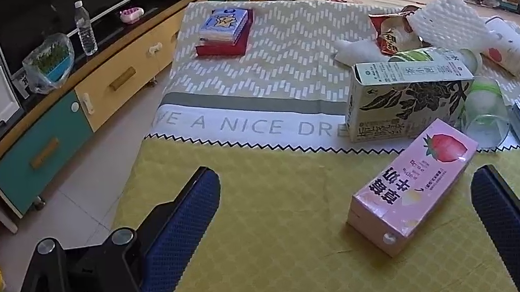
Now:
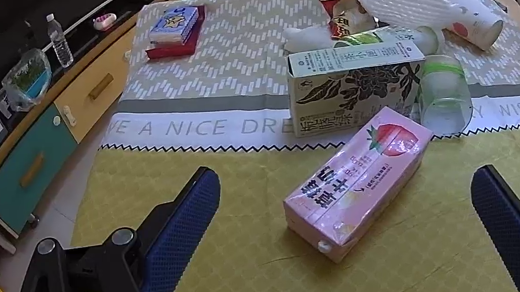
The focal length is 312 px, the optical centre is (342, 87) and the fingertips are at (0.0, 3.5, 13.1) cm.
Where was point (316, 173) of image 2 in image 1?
[382, 173]
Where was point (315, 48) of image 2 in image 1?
[372, 60]
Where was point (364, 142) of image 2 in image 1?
[421, 148]
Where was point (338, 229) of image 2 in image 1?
[403, 223]
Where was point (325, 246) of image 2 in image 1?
[390, 238]
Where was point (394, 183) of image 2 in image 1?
[447, 187]
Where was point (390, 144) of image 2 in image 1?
[444, 151]
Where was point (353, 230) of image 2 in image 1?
[415, 225]
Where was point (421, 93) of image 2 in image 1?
[464, 109]
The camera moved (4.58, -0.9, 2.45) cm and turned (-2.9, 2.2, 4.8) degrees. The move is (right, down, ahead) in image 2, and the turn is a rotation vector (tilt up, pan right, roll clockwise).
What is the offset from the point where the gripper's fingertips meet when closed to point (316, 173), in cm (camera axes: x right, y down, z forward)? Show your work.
Same point in image 1: (382, 173)
Lens distortion: small
Without the rotation = (382, 173) rotated by (2.9, -2.2, -4.8) degrees = (376, 153)
Disparity in x = 376 - 316 = 60 px
Pixels from centre = 376 - 342 = 34 px
Depth = (focal length * move right - pixels from centre * move ahead) / disparity = (312 * 4.58 - 34 * 2.45) / 60 = (1428.96 - 83.3) / 60 = 1345.66 / 60 = 22.4 cm
Right of the camera: about -1.9 cm
Down from the camera: about 6.4 cm
Offset = (right, down, depth) - fingertips = (-1.9, 6.4, 22.4) - (0.0, 3.5, 13.1) = (-1.9, 2.9, 9.3) cm
Would the fingertips close on that exact spot? no
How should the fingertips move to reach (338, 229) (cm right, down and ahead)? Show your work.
Same point in image 1: (403, 223)
Lens distortion: too large to triangulate
Estimated depth: about 18.7 cm
Right of the camera: about -0.2 cm
Down from the camera: about 9.2 cm
Offset = (right, down, depth) - fingertips = (-0.2, 9.2, 18.7) - (0.0, 3.5, 13.1) = (-0.2, 5.7, 5.6) cm
Would the fingertips close on that exact spot? no
